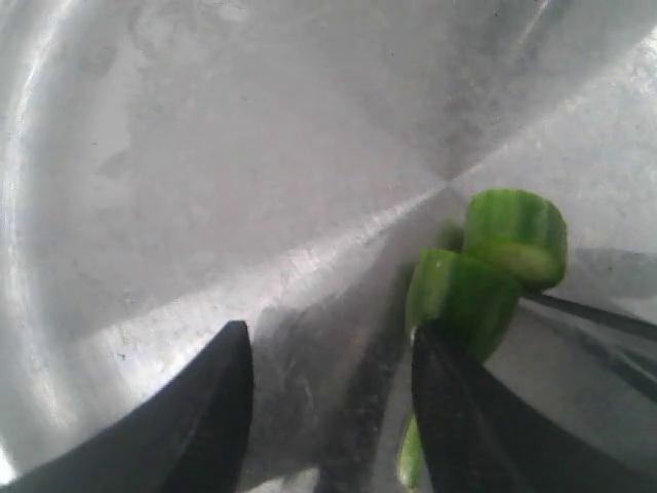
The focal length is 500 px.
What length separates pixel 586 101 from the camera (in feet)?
0.520

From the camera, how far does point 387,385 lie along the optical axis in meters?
0.130

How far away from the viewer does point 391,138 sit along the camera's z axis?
0.151 metres

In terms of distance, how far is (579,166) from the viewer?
0.493ft

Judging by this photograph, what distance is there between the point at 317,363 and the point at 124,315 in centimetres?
5.2

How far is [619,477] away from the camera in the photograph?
0.202 feet

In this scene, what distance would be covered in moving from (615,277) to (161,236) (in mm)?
125

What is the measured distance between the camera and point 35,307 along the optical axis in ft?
0.433

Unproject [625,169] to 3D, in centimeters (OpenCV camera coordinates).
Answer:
(8.8, -1.6, 15.1)

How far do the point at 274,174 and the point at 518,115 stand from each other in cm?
7.7

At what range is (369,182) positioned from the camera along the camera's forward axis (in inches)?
5.72

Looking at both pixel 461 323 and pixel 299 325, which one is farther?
pixel 299 325

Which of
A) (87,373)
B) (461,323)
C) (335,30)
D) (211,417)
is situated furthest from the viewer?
(335,30)

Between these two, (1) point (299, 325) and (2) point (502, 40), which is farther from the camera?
(2) point (502, 40)

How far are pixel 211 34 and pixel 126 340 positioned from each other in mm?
92

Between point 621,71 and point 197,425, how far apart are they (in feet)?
0.533

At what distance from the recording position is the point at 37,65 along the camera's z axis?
0.469 ft

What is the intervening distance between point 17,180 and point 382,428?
11.6 centimetres

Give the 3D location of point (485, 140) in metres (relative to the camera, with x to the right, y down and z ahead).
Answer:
(0.047, -0.025, 0.152)

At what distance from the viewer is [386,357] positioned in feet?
0.429

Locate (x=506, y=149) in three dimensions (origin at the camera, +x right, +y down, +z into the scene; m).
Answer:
(0.053, -0.022, 0.151)

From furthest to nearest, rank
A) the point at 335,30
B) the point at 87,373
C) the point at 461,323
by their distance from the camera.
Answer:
the point at 335,30
the point at 87,373
the point at 461,323

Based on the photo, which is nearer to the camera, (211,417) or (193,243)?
(211,417)
